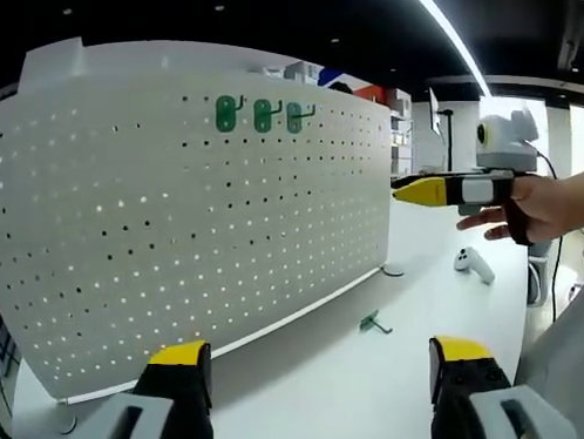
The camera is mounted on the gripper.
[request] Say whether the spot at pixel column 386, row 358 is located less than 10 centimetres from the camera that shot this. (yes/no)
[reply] No.
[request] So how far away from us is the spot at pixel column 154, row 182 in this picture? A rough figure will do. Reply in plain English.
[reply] The camera's distance to the spot at pixel column 154, row 182 comes out to 23 centimetres.
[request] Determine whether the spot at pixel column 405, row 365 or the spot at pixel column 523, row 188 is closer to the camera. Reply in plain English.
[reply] Between the spot at pixel column 405, row 365 and the spot at pixel column 523, row 188, the one more in the foreground is the spot at pixel column 523, row 188.
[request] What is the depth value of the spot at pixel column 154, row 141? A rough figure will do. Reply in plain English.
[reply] From where the picture was taken, the spot at pixel column 154, row 141 is about 22 centimetres away.
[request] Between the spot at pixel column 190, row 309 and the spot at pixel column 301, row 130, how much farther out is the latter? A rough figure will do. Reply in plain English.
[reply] Seen from the camera, the spot at pixel column 301, row 130 lies further off than the spot at pixel column 190, row 309 by about 6 centimetres.
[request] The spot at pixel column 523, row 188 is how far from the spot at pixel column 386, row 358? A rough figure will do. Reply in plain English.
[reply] The vector from the spot at pixel column 386, row 358 to the spot at pixel column 523, row 188 has a length of 28 centimetres.
